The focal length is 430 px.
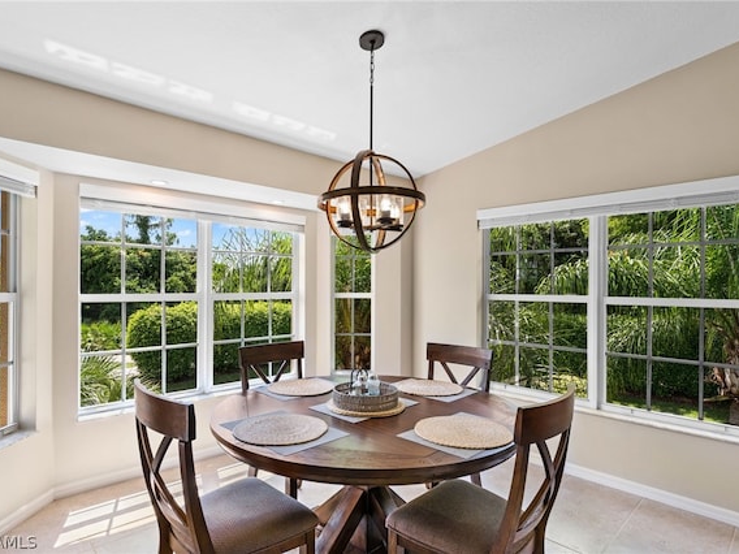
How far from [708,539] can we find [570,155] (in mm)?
2545

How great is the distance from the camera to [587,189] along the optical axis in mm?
3200

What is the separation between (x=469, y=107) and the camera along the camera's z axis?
302 centimetres

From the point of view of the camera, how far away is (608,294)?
3.26 m

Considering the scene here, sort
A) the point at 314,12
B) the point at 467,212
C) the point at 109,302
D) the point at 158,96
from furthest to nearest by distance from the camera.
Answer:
the point at 467,212 > the point at 109,302 > the point at 158,96 > the point at 314,12

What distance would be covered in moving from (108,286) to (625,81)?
12.7 feet

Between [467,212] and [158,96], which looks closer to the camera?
[158,96]

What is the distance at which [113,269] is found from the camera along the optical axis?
3157 mm

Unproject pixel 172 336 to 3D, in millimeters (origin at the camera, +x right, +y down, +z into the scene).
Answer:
(-1605, 482, 3477)

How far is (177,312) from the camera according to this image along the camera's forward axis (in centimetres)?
350

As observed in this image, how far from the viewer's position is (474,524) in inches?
65.0

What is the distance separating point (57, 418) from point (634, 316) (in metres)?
4.02

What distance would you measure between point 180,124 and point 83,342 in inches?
66.5

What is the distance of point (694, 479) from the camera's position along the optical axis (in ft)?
8.99

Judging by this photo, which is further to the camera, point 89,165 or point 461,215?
point 461,215

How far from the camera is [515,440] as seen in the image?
1.40 metres

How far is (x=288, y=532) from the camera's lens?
1.65 m

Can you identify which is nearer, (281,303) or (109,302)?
(109,302)

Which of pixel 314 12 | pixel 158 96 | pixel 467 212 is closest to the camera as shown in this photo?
pixel 314 12

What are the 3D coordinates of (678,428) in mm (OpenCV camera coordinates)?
(1999, 982, 2841)

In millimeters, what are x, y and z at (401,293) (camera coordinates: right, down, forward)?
(306, 158, 4199)

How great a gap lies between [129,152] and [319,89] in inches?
47.1

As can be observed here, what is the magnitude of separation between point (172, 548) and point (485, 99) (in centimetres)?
302
